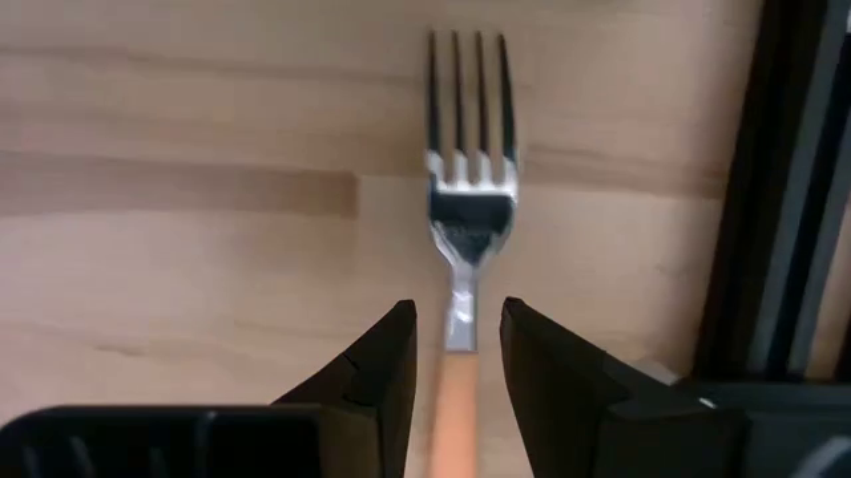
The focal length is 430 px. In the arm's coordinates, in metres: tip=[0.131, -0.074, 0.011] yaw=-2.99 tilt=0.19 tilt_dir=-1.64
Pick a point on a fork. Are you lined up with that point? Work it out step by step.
Fork: pixel (471, 205)
Going straight down, the gripper lands at: (453, 290)
Gap right in the image ≈ 0.004 m
Gap up in the image ≈ 0.027 m
Image right, in the arm's axes = (cos(yaw), sin(yaw)) = (cos(-2.99), sin(-2.99)) = (-0.989, -0.151)
Image up, in the arm's axes = (-sin(yaw), cos(yaw)) = (0.151, -0.989)
Move = gap right * image right + gap up * image up = 0.004 * (-0.989, -0.151) + 0.027 * (0.151, -0.989) = (0.000, -0.027) m
Goal = tip + move = (0.131, -0.074) + (0.000, -0.027) = (0.131, -0.101) m
Length of the move = sqrt(0.000^2 + (-0.027)^2) = 0.027 m
Lined up (within 0.02 m)? 0.027 >= 0.02, so no
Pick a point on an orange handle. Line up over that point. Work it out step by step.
Orange handle: pixel (454, 457)
Going straight down, the gripper lands at: (453, 290)
Gap right in the image ≈ 0.001 m
Gap up in the image ≈ -0.058 m
Image right, in the arm's axes = (cos(yaw), sin(yaw)) = (cos(-2.99), sin(-2.99)) = (-0.989, -0.151)
Image up, in the arm's axes = (-sin(yaw), cos(yaw)) = (0.151, -0.989)
Move = gap right * image right + gap up * image up = 0.001 * (-0.989, -0.151) + (-0.058) * (0.151, -0.989) = (-0.010, 0.057) m
Goal = tip + move = (0.131, -0.074) + (-0.010, 0.057) = (0.121, -0.017) m
Length of the move = sqrt((-0.010)^2 + 0.057^2) = 0.058 m
Lined up to begin with (within 0.02 m)? 0.058 >= 0.02, so no
